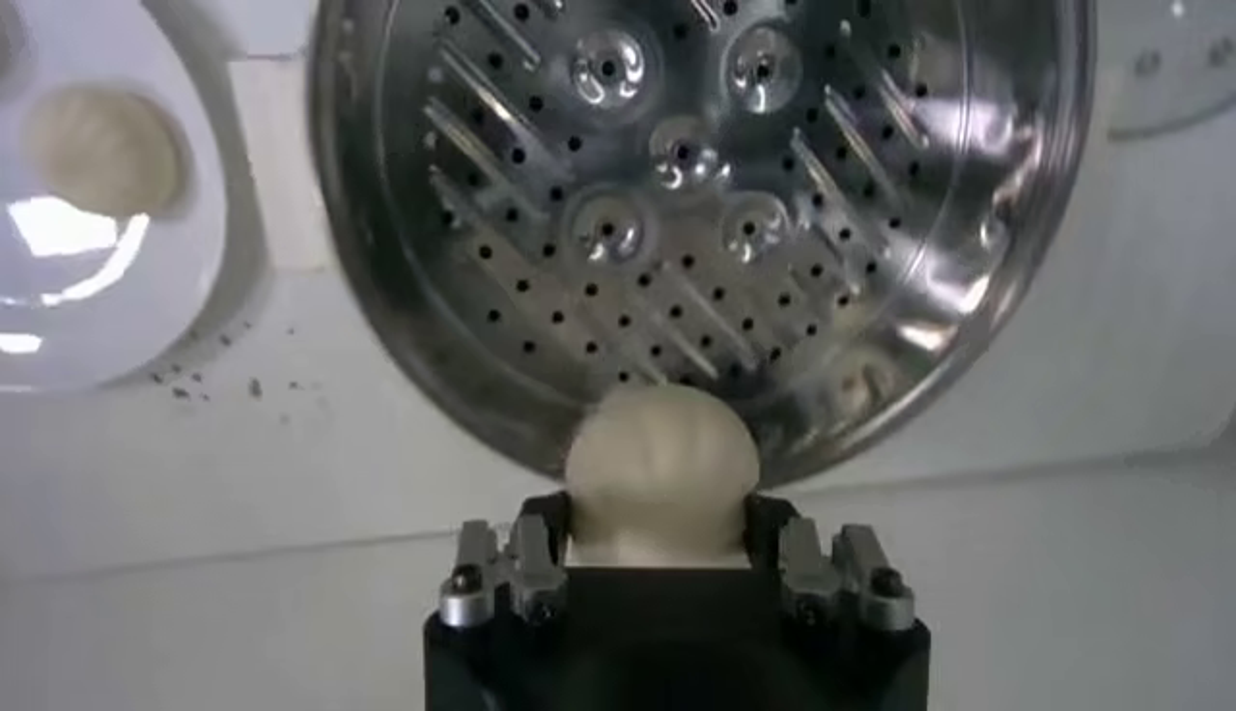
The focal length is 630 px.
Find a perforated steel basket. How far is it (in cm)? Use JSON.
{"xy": [727, 196], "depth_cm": 31.4}
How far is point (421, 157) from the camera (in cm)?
29.5
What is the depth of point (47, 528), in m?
0.513
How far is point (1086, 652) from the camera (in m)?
0.414
